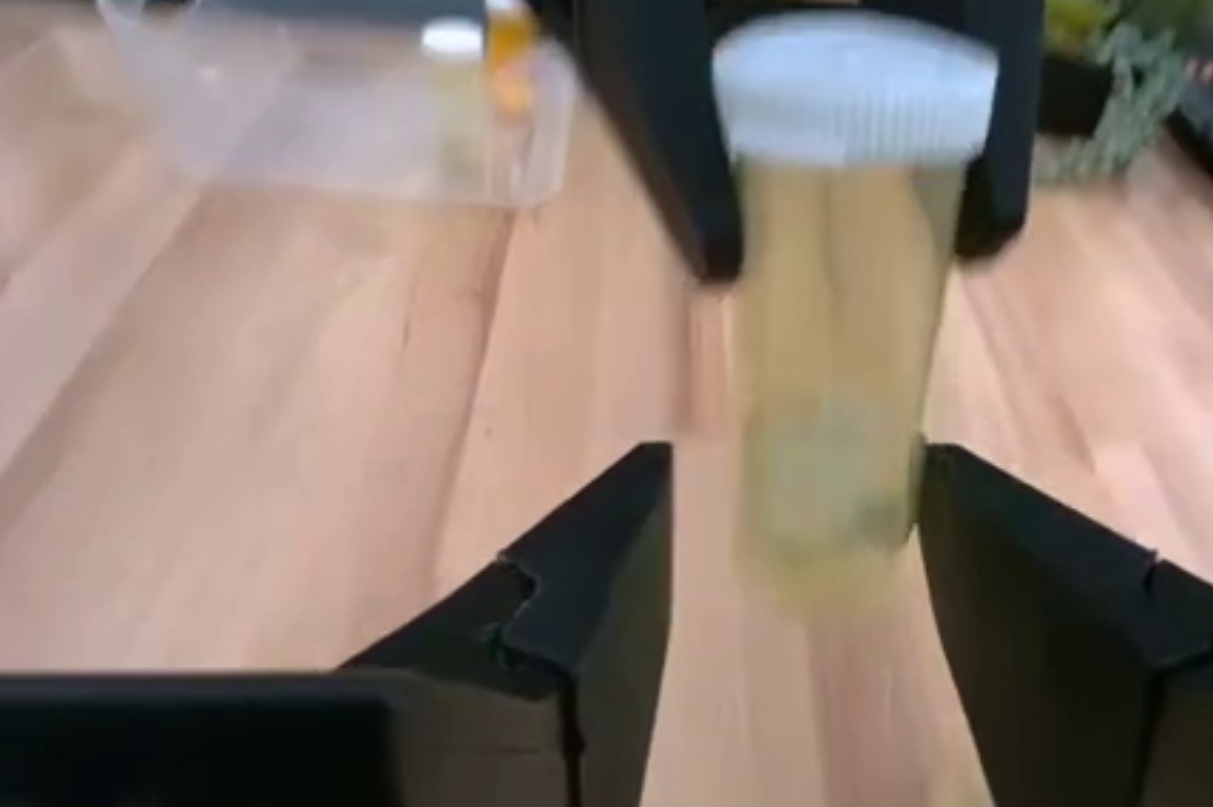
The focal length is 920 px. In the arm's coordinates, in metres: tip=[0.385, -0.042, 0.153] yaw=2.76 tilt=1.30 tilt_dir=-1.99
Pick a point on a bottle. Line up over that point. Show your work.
Bottle: at (845, 316)
Where the gripper would land: (810, 478)
Error right in the image ≈ -0.001 m
Error up in the image ≈ -0.004 m
Image right, in the arm's axes = (cos(yaw), sin(yaw)) = (cos(2.76), sin(2.76)) = (-0.928, 0.372)
Image up, in the arm's axes = (-sin(yaw), cos(yaw)) = (-0.372, -0.928)
Move = error right × image right + error up × image up = -0.001 × (-0.928, 0.372) + (-0.004) × (-0.372, -0.928) = (0.002, 0.003) m
Goal = tip + move = (0.385, -0.042) + (0.002, 0.003) = (0.387, -0.039) m
Length of the move = √(0.002² + 0.003²) = 0.004 m
Lined up before the move (within 0.02 m)? 0.004 < 0.02, so yes
